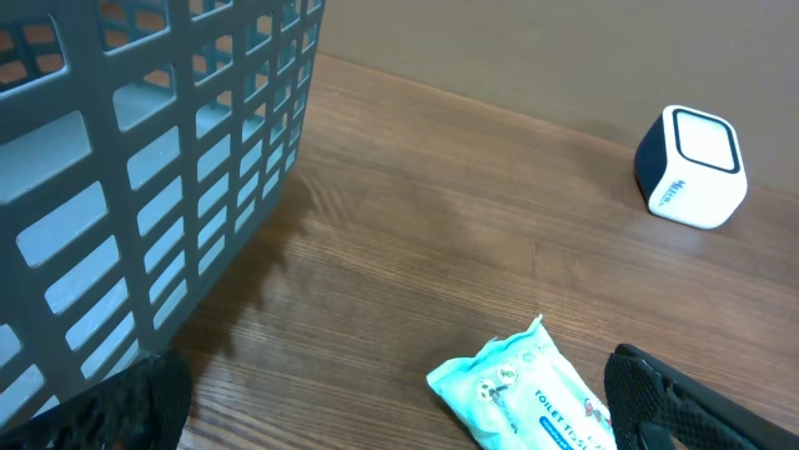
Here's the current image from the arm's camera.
**Would you need to slide right to line up with the packet?**
Yes.

**Hand frame: the packet's up/down offset from the tool axis? Measure in mm.**
Down 106 mm.

**Can you tell how far the packet is from the camera? Measure in mm.**
220 mm.

